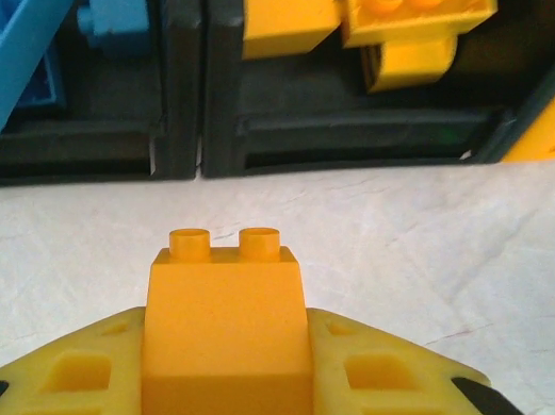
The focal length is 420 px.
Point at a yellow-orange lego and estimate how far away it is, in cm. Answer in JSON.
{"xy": [228, 364], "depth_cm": 7.3}
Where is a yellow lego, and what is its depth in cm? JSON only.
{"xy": [292, 13], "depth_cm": 15.1}
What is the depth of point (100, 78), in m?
0.174
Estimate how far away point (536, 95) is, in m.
0.140
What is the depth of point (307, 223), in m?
0.188
